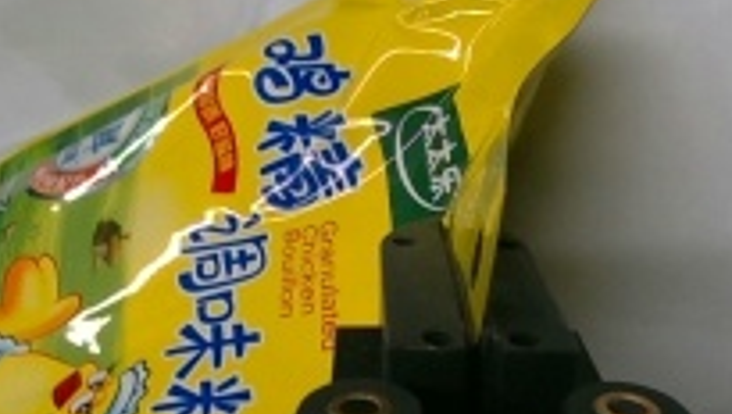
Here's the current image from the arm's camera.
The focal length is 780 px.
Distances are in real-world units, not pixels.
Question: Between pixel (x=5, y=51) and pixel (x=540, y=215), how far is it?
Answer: Approx. 17.1 cm.

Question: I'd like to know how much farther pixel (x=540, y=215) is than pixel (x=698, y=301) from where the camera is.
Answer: Approx. 2.7 cm.

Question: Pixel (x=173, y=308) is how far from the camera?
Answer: Approx. 15.1 cm.

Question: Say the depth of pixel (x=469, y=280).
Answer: Approx. 9.8 cm.

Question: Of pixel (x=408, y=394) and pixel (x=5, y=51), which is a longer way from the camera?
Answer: Pixel (x=5, y=51).

